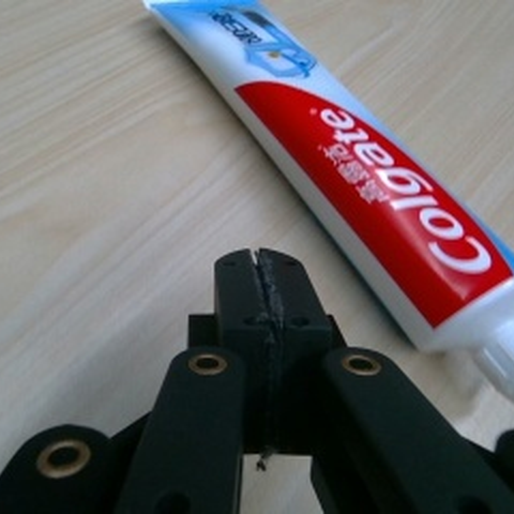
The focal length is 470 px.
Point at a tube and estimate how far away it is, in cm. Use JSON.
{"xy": [358, 178], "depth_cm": 14.4}
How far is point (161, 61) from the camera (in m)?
0.206
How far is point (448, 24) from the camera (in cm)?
24.3
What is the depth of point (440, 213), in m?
0.134
